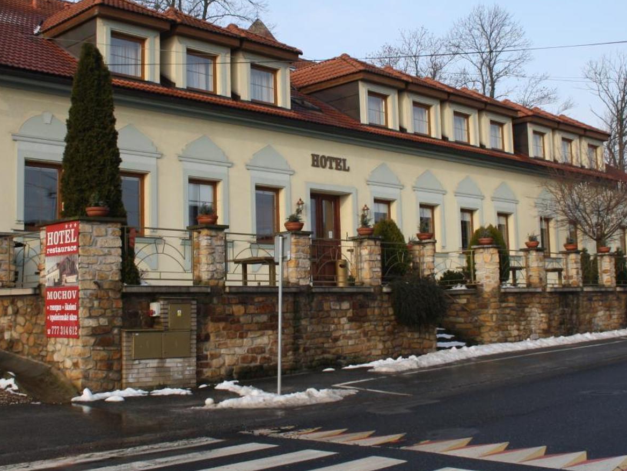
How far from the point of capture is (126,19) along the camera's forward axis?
58.8ft

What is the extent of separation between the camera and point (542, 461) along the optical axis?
7.38 meters

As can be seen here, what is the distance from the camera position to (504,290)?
67.5 feet

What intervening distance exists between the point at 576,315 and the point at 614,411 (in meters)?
14.2

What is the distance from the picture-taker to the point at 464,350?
18036mm

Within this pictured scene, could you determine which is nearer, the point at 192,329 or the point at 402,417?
the point at 402,417

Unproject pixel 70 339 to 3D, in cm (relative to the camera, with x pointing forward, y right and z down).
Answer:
(1224, -371, 157)

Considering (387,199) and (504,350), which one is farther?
(387,199)

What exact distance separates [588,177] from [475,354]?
1403cm

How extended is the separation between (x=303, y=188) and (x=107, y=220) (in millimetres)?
9003

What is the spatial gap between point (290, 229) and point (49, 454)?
8185 millimetres

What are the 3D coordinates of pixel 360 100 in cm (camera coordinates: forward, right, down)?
(2375, 138, -398)

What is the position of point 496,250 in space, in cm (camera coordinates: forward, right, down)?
(2000, 449, 35)

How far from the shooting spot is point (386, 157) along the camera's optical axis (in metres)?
23.4

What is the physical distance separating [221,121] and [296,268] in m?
5.08

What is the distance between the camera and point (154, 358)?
12.8 meters

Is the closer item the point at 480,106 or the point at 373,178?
the point at 373,178

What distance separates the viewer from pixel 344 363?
1624cm

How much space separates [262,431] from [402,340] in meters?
8.59

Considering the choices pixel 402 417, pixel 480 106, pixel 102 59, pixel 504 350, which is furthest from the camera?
pixel 480 106

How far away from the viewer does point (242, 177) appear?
63.8 feet

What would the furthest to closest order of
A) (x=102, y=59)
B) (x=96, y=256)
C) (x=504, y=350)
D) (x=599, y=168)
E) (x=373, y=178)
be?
(x=599, y=168)
(x=373, y=178)
(x=504, y=350)
(x=102, y=59)
(x=96, y=256)

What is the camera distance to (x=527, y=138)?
1202 inches
